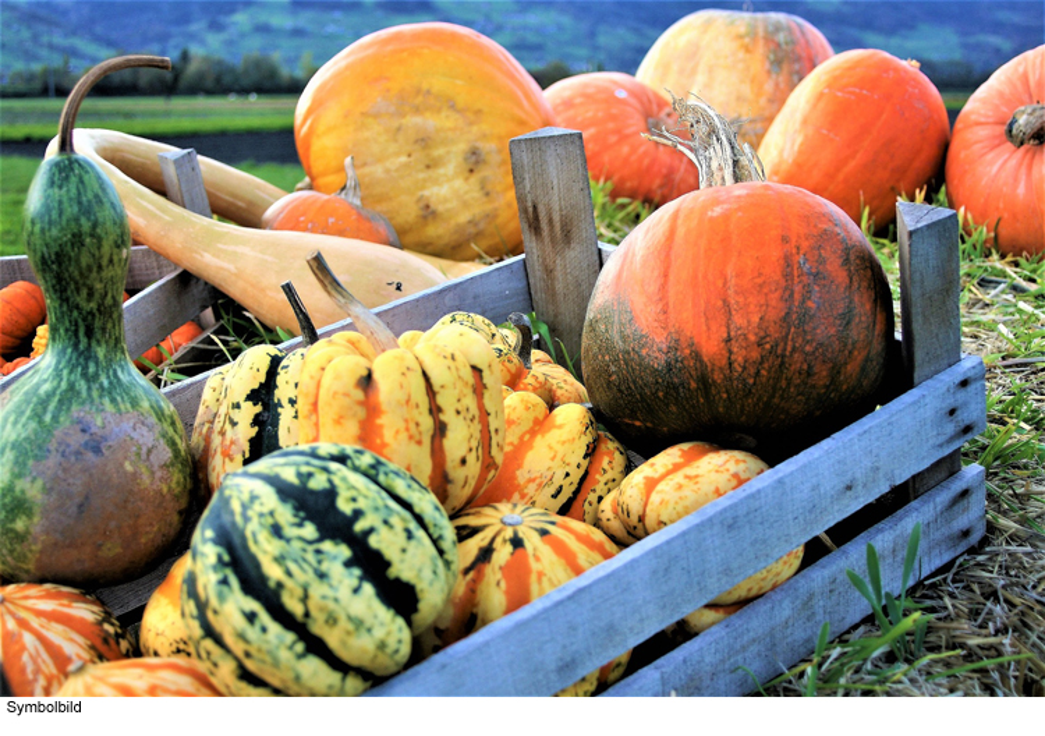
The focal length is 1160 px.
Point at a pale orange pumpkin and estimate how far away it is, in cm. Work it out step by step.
Pixel: (425, 134)
Edge pixels: (330, 59), (520, 229)
Span in the image = sqrt((520 - 330)^2 + (229 - 59)^2) = 255 px
Real span ≈ 26.5 cm
Depth = focal length * real span / span in the image = 1160 * 26.5 / 255 = 120.5 cm
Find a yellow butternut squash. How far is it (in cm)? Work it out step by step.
Pixel: (243, 241)
Edge pixels: (46, 154), (481, 266)
Span in the image = sqrt((481 - 46)^2 + (266 - 154)^2) = 449 px
Real span ≈ 39.2 cm
Depth = focal length * real span / span in the image = 1160 * 39.2 / 449 = 101.3 cm
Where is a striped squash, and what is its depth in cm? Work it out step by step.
Pixel: (315, 572)
Edge pixels: (195, 650), (435, 499)
Span in the image = sqrt((435 - 195)^2 + (650 - 499)^2) = 284 px
Real span ≈ 13.3 cm
Depth = focal length * real span / span in the image = 1160 * 13.3 / 284 = 54.3 cm
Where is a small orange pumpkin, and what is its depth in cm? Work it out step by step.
Pixel: (332, 213)
Edge pixels: (266, 209), (388, 219)
Span in the image = sqrt((388 - 266)^2 + (219 - 209)^2) = 122 px
Real span ≈ 11.8 cm
Depth = focal length * real span / span in the image = 1160 * 11.8 / 122 = 112.2 cm
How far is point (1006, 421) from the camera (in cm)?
89.3
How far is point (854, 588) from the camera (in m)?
0.696
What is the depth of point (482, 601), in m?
0.613
